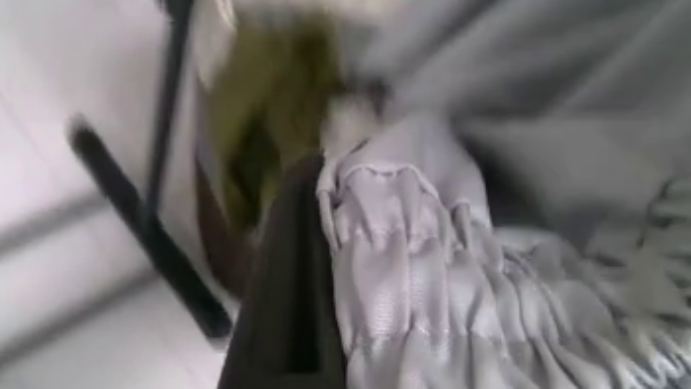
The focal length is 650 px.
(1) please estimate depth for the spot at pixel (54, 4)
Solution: ~1090 millimetres
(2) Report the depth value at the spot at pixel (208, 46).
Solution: ~609 millimetres
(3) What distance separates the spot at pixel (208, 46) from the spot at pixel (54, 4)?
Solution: ~649 millimetres
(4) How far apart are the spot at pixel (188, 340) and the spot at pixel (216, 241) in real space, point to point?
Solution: ~142 millimetres
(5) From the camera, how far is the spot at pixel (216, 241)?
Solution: ~864 millimetres
